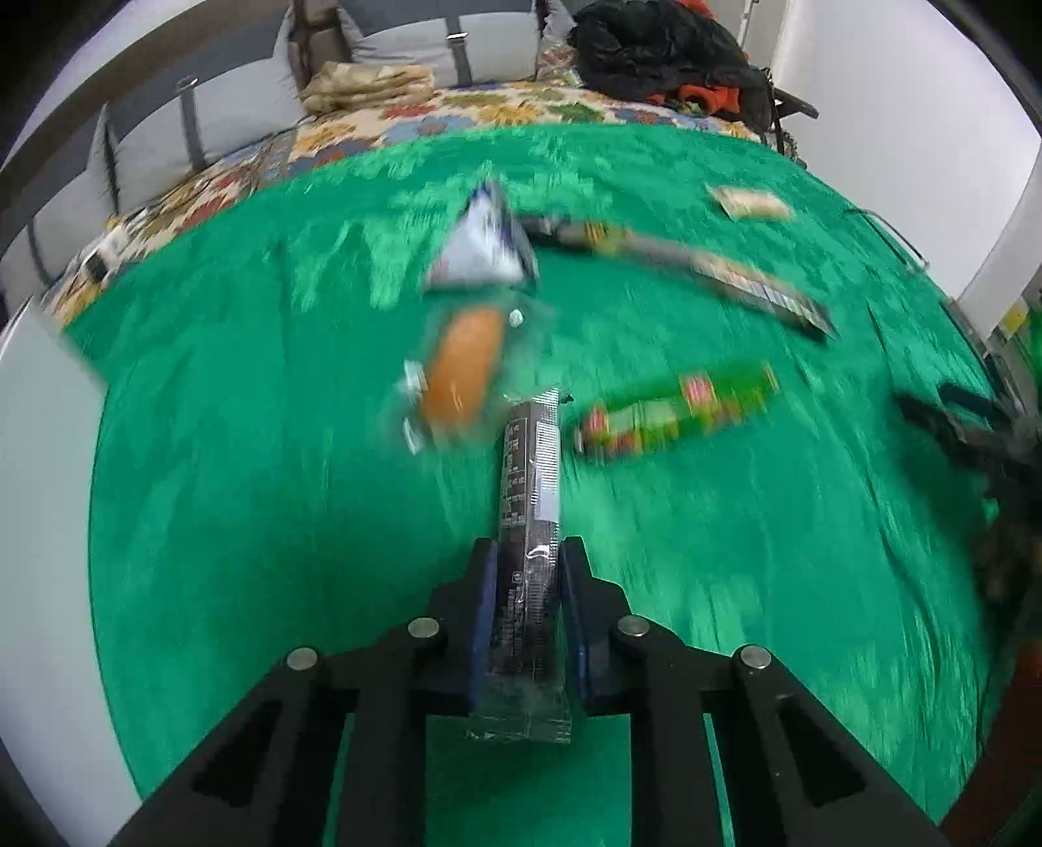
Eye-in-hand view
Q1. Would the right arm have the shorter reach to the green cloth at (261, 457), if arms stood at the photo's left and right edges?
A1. No

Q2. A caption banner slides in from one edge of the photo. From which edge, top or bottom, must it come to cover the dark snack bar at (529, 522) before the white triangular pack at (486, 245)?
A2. Bottom

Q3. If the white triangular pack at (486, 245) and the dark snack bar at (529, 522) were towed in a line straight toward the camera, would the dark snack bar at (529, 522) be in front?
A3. Yes

